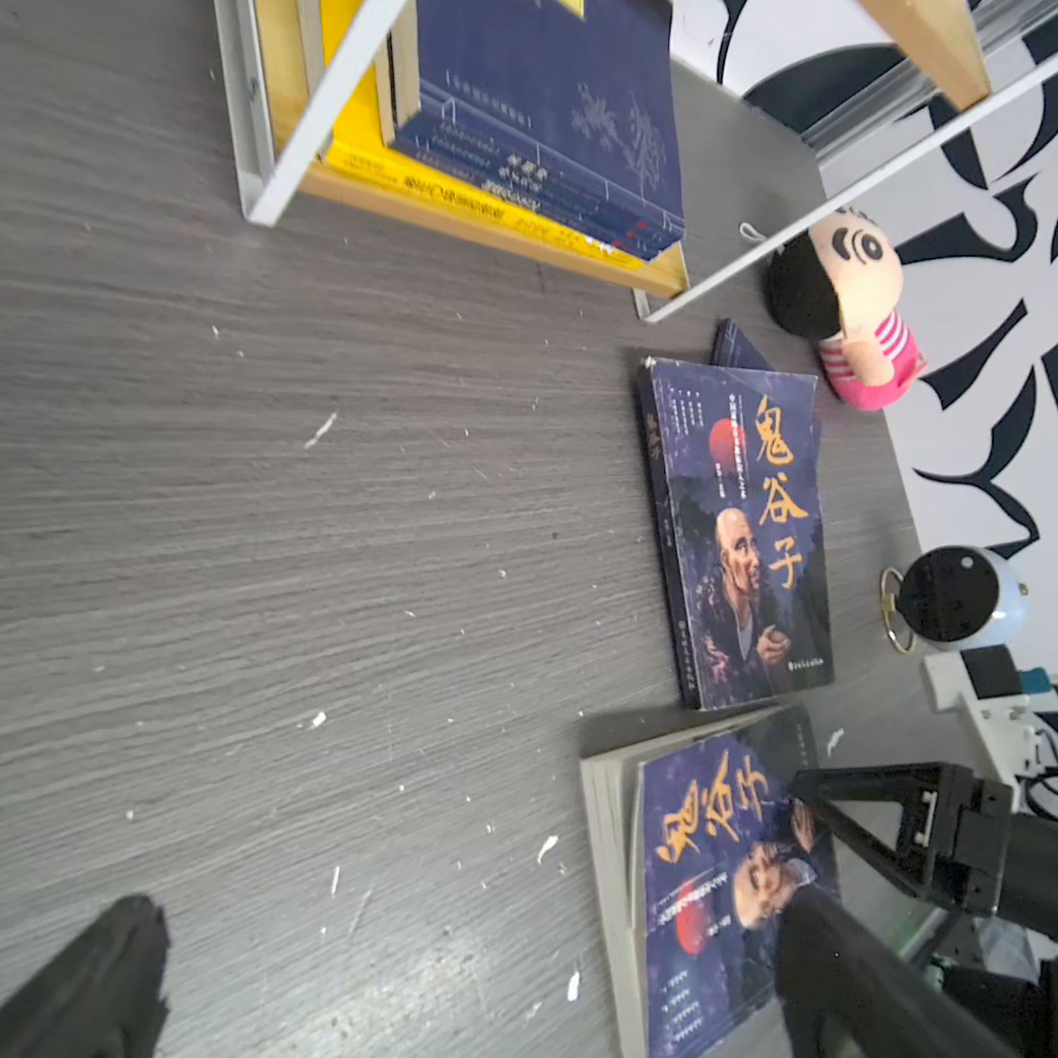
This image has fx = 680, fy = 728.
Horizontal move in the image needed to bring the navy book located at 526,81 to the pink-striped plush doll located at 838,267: right.
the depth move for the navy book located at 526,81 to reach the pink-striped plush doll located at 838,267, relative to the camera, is farther
